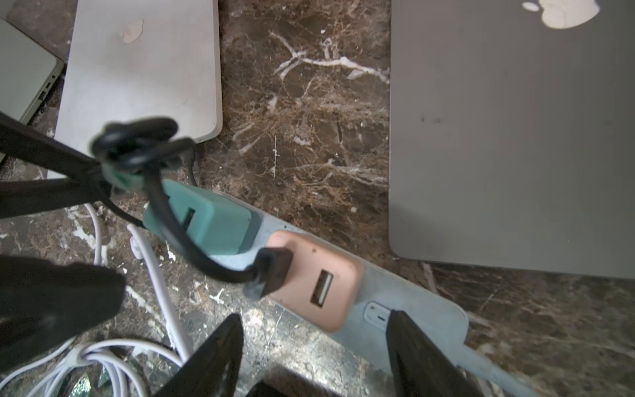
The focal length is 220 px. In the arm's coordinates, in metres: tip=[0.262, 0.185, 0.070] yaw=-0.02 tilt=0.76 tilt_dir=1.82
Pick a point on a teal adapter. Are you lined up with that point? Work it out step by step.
Teal adapter: pixel (209, 223)
Going straight down, the gripper lands at: (317, 323)
Error right in the image ~ -0.050 m
Error up in the image ~ 0.039 m
Image right, in the arm's axes = (cos(yaw), sin(yaw)) = (cos(-0.02), sin(-0.02)) = (1.000, -0.020)
Image up, in the arm's axes = (-sin(yaw), cos(yaw)) = (0.020, 1.000)
Move = error right * image right + error up * image up = -0.050 * (1.000, -0.020) + 0.039 * (0.020, 1.000) = (-0.049, 0.040) m
New position = tip + move = (0.262, 0.185) + (-0.049, 0.040) = (0.213, 0.225) m
Length of the move = sqrt((-0.049)**2 + 0.040**2) = 0.063 m
Lined up (within 0.02 m)? 0.063 >= 0.02, so no
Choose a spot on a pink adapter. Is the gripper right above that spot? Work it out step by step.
Pink adapter: pixel (319, 275)
Going straight down, the gripper lands at: (317, 323)
Error right in the image ~ 0.004 m
Error up in the image ~ 0.019 m
Image right, in the arm's axes = (cos(yaw), sin(yaw)) = (cos(-0.02), sin(-0.02)) = (1.000, -0.020)
Image up, in the arm's axes = (-sin(yaw), cos(yaw)) = (0.020, 1.000)
Move = error right * image right + error up * image up = 0.004 * (1.000, -0.020) + 0.019 * (0.020, 1.000) = (0.004, 0.019) m
New position = tip + move = (0.262, 0.185) + (0.004, 0.019) = (0.266, 0.204) m
Length of the move = sqrt(0.004**2 + 0.019**2) = 0.019 m
Lined up (within 0.02 m)? 0.019 < 0.02, so yes
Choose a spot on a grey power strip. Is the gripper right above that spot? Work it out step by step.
Grey power strip: pixel (395, 295)
Going straight down, the gripper lands at: (317, 323)
Error right in the image ~ 0.035 m
Error up in the image ~ 0.008 m
Image right, in the arm's axes = (cos(yaw), sin(yaw)) = (cos(-0.02), sin(-0.02)) = (1.000, -0.020)
Image up, in the arm's axes = (-sin(yaw), cos(yaw)) = (0.020, 1.000)
Move = error right * image right + error up * image up = 0.035 * (1.000, -0.020) + 0.008 * (0.020, 1.000) = (0.035, 0.007) m
New position = tip + move = (0.262, 0.185) + (0.035, 0.007) = (0.297, 0.192) m
Length of the move = sqrt(0.035**2 + 0.007**2) = 0.036 m
Lined up (within 0.02 m)? 0.036 >= 0.02, so no
